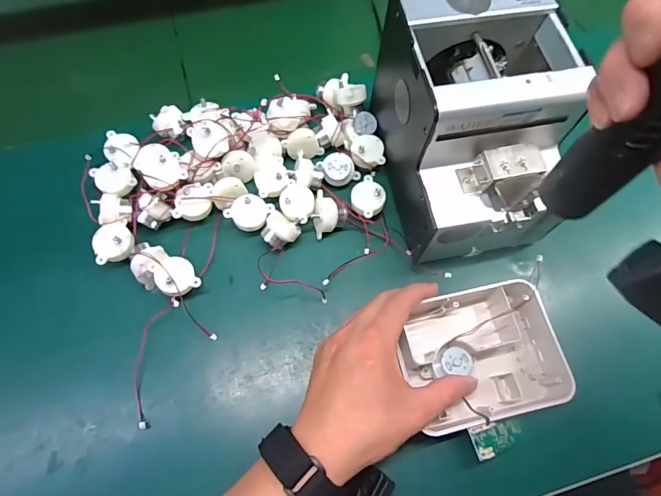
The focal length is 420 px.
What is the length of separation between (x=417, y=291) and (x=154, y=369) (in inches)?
8.93

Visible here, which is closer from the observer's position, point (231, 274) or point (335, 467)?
point (335, 467)

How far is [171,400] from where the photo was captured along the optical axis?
342 millimetres

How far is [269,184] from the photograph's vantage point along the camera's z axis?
0.40m

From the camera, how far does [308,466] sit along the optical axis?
26.1 cm

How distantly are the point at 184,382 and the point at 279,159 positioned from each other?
0.22 metres

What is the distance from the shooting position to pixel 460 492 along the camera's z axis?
0.35 metres

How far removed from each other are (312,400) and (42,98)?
0.52 meters

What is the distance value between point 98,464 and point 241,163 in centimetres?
27.7

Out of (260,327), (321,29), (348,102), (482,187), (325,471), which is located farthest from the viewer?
(321,29)

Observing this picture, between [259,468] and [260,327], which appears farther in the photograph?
[260,327]

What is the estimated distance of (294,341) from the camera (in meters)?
0.36

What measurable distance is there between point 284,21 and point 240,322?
461 millimetres

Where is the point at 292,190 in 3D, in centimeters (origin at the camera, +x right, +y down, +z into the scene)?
(-3.6, -5.4, 39.1)

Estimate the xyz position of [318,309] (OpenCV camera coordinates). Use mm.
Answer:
(-11, 56, 380)

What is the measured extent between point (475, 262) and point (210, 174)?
0.27 m

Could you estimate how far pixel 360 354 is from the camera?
0.946 ft

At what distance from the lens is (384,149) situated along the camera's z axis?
1.349 feet

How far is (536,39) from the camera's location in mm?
346

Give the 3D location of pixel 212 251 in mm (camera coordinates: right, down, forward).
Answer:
(-110, 4, 389)

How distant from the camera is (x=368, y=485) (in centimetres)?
29.1

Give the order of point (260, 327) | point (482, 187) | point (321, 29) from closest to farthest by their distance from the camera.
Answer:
point (482, 187)
point (260, 327)
point (321, 29)

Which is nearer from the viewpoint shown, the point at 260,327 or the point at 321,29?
the point at 260,327
